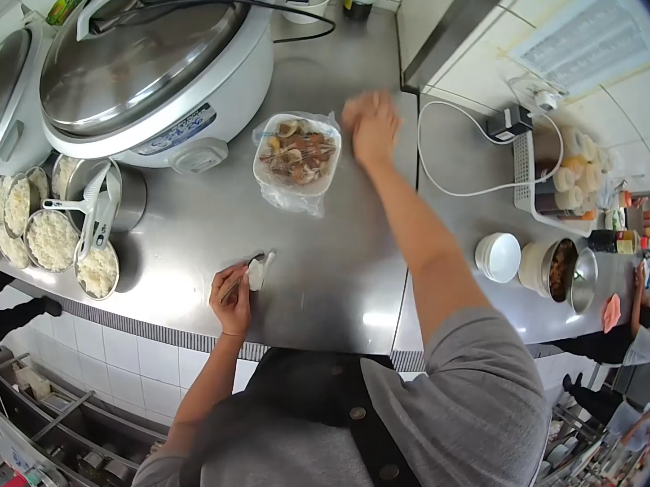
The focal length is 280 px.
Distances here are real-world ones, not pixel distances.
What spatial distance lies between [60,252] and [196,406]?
48.1cm

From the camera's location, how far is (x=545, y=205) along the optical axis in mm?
503

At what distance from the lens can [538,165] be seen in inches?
19.38

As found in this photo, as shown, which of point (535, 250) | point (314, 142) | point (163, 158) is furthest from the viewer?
point (535, 250)

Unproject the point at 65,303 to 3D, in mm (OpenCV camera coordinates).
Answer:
(-1832, 436, 1284)

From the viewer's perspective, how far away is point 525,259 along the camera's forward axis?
572mm

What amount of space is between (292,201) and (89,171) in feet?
1.464

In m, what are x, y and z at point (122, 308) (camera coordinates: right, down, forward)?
(-0.475, 0.157, 0.511)

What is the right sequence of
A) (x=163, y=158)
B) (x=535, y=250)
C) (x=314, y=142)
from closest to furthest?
(x=163, y=158)
(x=314, y=142)
(x=535, y=250)

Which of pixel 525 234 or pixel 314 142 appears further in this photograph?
pixel 525 234

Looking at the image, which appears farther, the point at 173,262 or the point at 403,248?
the point at 173,262

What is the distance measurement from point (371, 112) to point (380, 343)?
1.610ft

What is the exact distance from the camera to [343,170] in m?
0.556

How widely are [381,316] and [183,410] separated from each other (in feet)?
1.454

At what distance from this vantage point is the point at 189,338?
1.492 meters

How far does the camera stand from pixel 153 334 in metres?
1.444

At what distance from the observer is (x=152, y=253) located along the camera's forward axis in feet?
1.740

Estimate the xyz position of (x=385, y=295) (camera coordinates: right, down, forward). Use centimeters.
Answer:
(13.1, 11.0, 57.9)

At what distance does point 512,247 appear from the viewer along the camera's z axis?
523 millimetres

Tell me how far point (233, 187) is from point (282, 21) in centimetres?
49.0

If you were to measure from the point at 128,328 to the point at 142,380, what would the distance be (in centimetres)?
39.2

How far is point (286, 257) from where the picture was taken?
0.557m

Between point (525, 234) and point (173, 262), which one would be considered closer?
point (173, 262)
